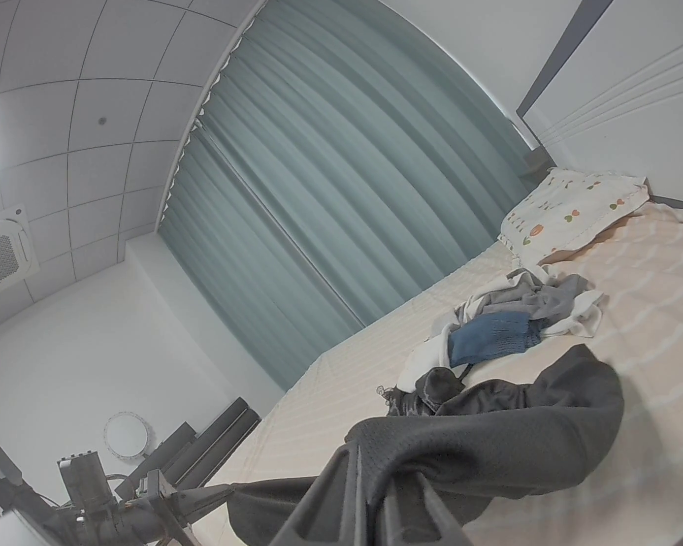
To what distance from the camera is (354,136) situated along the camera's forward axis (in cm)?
164.3

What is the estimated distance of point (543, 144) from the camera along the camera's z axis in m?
0.897

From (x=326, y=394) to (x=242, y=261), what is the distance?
1832 millimetres

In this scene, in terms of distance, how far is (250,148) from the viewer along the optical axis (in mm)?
2020

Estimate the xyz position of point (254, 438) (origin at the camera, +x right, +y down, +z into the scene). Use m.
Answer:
(-0.490, 0.872, 1.169)

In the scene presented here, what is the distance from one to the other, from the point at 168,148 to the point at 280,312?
2056 millimetres

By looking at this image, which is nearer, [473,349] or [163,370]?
[473,349]

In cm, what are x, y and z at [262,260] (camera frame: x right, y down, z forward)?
(-74.1, -12.8, 237.0)

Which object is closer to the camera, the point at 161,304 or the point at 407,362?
the point at 407,362

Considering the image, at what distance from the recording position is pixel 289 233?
6.987ft

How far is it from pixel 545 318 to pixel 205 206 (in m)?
2.868

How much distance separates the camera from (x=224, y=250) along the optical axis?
8.401ft

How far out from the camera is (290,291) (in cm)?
233.7

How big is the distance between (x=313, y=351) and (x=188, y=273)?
6.337 feet

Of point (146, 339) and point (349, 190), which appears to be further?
point (146, 339)

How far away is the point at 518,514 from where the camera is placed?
163 mm

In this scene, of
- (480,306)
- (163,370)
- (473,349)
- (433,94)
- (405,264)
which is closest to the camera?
(473,349)

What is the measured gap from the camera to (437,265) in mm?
1675

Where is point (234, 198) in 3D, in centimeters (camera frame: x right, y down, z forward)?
(-98.0, -70.0, 226.8)

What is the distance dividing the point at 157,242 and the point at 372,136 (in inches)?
117.85

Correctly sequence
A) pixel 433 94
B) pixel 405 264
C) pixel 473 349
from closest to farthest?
pixel 473 349 < pixel 433 94 < pixel 405 264

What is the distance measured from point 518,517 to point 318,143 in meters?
2.035

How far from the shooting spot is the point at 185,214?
2684 millimetres
